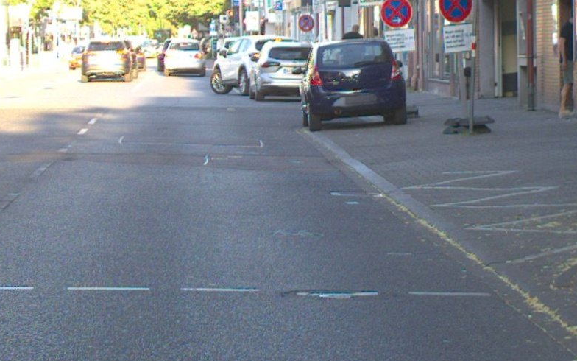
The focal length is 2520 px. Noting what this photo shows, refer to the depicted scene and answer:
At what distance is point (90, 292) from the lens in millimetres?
15210

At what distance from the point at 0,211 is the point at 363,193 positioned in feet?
17.5

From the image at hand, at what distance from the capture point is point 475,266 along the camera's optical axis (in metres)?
17.6

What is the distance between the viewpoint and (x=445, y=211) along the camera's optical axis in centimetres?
2274

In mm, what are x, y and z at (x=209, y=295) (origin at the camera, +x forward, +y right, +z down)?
(15074, -472, 683)

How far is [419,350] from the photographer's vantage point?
12.6 meters

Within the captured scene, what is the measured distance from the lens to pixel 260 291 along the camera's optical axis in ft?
50.5

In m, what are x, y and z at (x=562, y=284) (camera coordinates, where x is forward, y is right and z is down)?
(15.94, 1.73, 0.65)

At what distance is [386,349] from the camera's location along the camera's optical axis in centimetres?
1268

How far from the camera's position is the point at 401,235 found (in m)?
20.1

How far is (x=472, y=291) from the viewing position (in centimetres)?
1573

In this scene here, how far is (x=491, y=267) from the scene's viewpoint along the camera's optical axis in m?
17.4

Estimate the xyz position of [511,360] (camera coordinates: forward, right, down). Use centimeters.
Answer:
(1233, 109, 87)
